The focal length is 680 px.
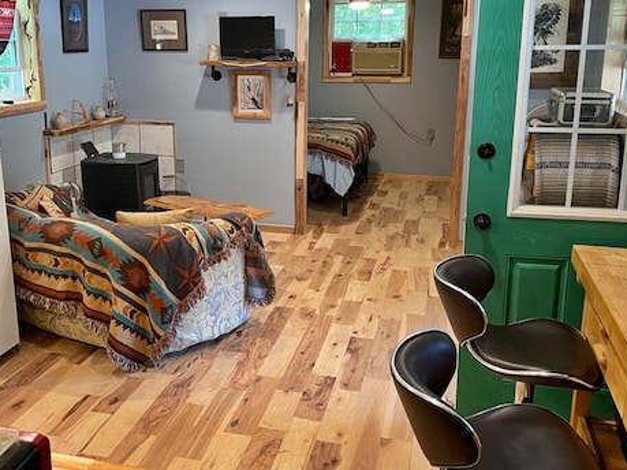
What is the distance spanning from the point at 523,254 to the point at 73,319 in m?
2.28

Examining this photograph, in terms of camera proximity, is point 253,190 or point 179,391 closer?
point 179,391

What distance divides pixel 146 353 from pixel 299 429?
892mm

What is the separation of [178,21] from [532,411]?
463 cm

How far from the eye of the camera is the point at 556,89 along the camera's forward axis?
8.18 feet

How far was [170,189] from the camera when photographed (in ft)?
19.4

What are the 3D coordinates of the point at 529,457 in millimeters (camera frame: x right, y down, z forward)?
(513, 528, 1682)

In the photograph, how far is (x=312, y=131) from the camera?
6.69 meters

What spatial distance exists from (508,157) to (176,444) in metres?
1.73

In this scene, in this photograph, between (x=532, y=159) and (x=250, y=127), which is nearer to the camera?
(x=532, y=159)

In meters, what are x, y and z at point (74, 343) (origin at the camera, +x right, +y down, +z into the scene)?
(-1.30, 0.59, 3.68)

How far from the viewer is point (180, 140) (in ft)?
19.2

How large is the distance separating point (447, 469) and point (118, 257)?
2096mm

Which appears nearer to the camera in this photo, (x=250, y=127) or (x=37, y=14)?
(x=37, y=14)

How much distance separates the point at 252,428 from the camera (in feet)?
9.63

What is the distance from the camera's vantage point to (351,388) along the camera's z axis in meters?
3.30

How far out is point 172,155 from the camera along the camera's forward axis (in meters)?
5.88

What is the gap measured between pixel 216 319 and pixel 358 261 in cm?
177

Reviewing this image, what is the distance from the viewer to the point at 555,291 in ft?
8.66

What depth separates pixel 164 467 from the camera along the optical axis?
2638 millimetres

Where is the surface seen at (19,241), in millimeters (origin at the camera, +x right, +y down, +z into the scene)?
(-1522, 33, 3458)

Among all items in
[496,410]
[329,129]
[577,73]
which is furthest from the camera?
[329,129]

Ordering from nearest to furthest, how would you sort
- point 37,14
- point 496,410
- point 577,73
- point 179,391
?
1. point 496,410
2. point 577,73
3. point 179,391
4. point 37,14
